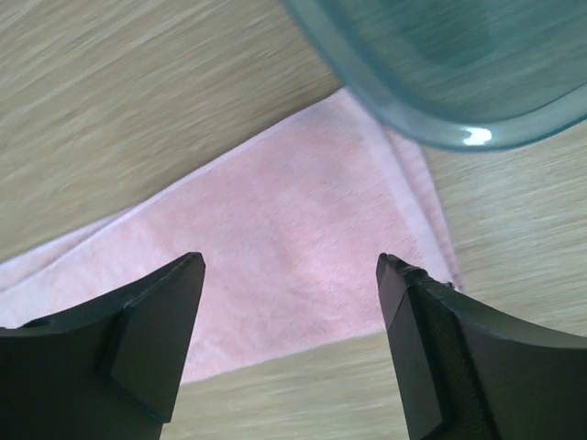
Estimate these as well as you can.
fingertips to the large plain salmon-pink terry towel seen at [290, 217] under 5.7 cm?
no
